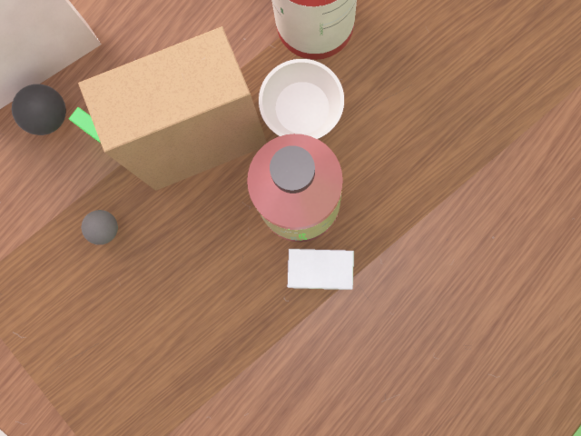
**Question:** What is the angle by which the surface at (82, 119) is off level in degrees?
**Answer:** 0

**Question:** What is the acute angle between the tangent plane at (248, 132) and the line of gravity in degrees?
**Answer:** 0

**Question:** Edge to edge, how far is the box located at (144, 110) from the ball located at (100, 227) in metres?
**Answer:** 0.039

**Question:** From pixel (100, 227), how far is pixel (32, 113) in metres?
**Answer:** 0.108

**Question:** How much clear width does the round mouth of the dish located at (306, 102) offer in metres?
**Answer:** 0.066

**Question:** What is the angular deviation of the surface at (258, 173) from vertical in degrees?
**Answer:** 37

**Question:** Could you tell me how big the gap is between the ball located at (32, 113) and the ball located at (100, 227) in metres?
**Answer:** 0.077

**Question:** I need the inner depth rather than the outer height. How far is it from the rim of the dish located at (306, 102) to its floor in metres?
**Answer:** 0.023

